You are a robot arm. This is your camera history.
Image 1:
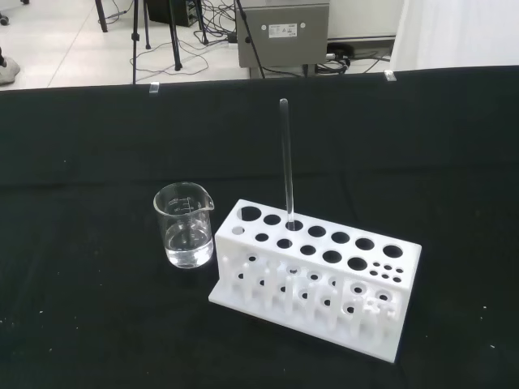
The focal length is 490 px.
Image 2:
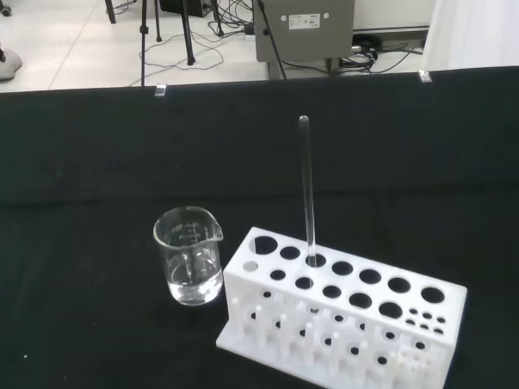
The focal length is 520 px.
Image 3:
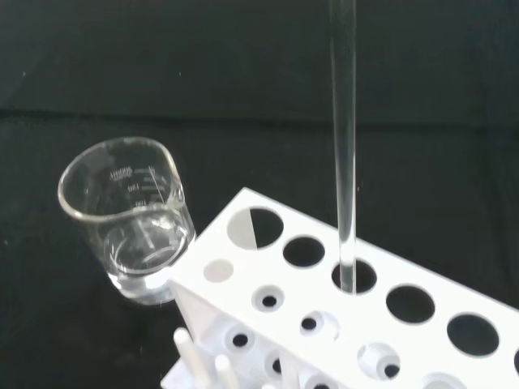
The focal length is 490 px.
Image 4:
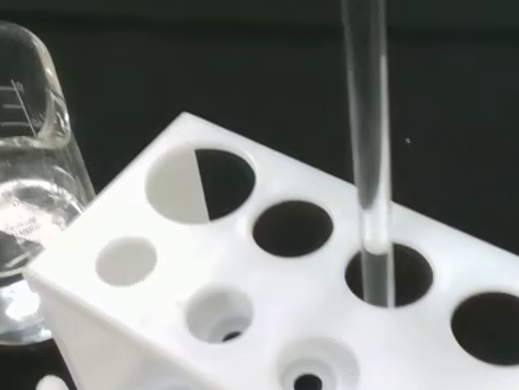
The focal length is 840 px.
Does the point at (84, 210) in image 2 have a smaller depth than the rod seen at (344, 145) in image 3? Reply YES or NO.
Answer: NO
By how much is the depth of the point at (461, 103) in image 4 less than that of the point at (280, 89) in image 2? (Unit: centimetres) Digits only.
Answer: 60.9
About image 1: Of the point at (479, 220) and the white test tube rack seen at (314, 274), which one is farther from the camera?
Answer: point at (479, 220)
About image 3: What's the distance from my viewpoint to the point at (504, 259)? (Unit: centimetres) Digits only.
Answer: 34.0
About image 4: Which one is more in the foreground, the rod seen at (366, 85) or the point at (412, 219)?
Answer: rod seen at (366, 85)
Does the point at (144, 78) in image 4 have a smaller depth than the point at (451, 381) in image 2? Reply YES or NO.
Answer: YES
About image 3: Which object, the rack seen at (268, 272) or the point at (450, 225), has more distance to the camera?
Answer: point at (450, 225)
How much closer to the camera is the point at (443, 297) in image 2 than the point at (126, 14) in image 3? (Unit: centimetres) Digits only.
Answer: 11.9
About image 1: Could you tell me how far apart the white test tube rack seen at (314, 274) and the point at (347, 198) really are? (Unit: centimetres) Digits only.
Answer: 23.6
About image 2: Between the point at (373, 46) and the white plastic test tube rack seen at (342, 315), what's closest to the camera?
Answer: white plastic test tube rack seen at (342, 315)
